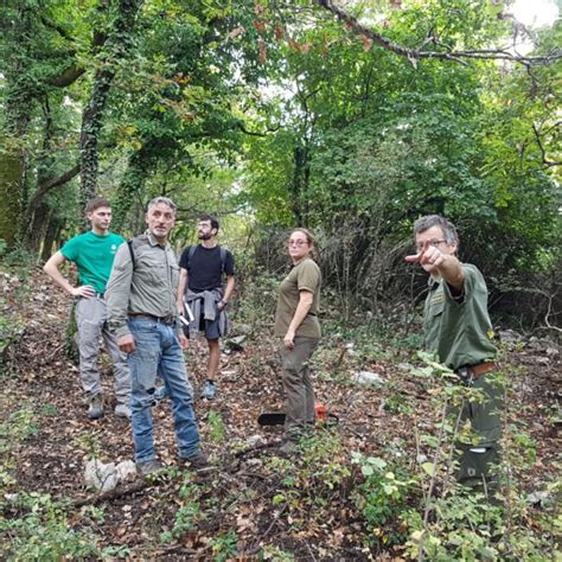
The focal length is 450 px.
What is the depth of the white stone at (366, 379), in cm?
561.7
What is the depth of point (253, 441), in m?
4.24
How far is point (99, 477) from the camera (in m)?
3.59
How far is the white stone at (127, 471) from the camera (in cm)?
366.4
